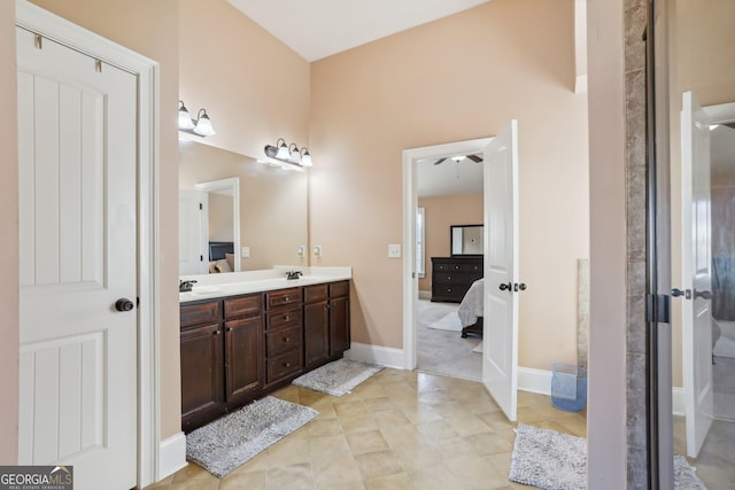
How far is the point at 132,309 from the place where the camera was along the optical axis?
1588 mm

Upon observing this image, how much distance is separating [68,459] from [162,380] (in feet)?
1.39

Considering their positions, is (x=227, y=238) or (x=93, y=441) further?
(x=227, y=238)

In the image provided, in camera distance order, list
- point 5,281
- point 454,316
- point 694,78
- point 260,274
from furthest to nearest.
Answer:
point 454,316, point 260,274, point 694,78, point 5,281

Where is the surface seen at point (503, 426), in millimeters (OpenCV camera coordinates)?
(901, 1201, 2191)

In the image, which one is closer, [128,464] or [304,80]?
[128,464]

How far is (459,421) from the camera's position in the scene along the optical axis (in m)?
2.24

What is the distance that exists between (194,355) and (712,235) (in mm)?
2418

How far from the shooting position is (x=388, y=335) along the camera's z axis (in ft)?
10.8

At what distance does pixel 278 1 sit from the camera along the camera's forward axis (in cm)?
281

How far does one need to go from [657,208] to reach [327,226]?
2.87m

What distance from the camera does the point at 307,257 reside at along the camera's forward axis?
370 cm

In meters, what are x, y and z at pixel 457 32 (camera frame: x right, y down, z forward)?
(0.82, -1.92, 2.99)

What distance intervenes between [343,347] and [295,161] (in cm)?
201

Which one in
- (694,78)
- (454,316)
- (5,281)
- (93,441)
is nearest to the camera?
(5,281)

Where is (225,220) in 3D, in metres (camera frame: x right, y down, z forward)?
(-1.21, -0.21, 2.82)

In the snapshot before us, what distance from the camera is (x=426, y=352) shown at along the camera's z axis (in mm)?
3697

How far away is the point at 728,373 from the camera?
2.84 ft

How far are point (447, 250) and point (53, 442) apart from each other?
6957mm

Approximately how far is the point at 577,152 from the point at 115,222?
9.95 feet

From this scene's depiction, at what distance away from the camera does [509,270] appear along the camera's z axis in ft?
7.48

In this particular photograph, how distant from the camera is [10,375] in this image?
0.58 m
